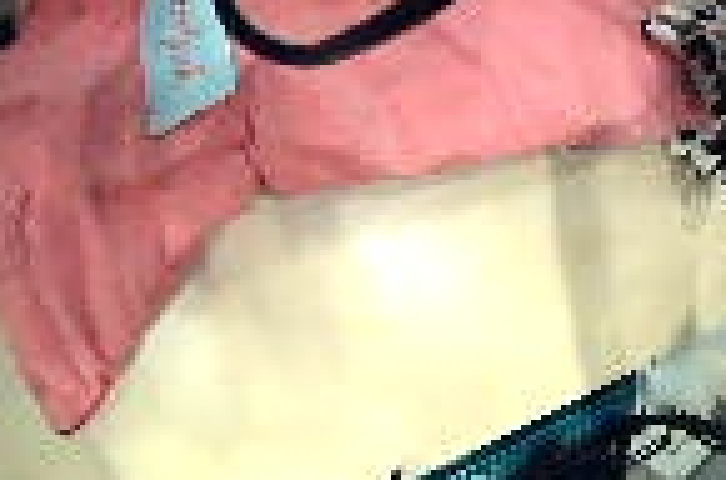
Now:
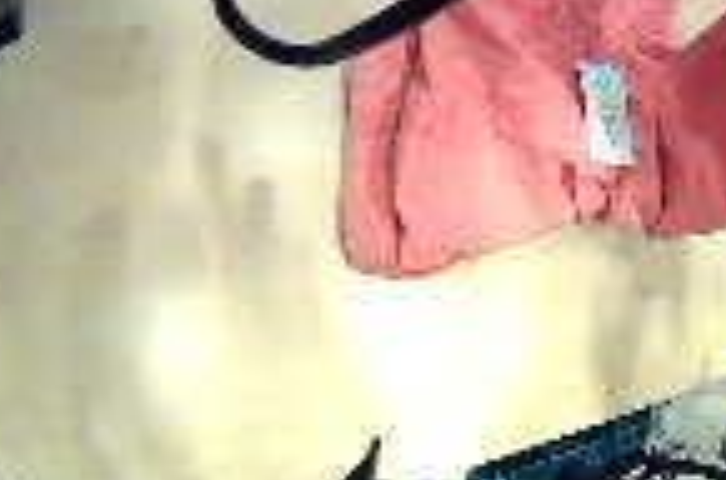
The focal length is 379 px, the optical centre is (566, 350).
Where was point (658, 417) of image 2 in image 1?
[644, 380]
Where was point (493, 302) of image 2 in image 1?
[391, 296]
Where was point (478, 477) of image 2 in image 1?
[441, 473]
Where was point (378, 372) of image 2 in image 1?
[270, 403]
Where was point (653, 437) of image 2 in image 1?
[639, 402]
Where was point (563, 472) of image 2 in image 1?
[535, 455]
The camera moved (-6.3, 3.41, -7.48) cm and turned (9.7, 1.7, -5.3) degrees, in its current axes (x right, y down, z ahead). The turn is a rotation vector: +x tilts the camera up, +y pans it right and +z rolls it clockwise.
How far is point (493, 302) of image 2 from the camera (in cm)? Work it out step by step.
In image 1: (391, 296)
Lens distortion: too large to triangulate
Estimated depth ≈ 32.1 cm
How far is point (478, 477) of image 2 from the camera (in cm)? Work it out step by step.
In image 1: (441, 473)
Lens distortion: too large to triangulate
Estimated depth ≈ 41.6 cm
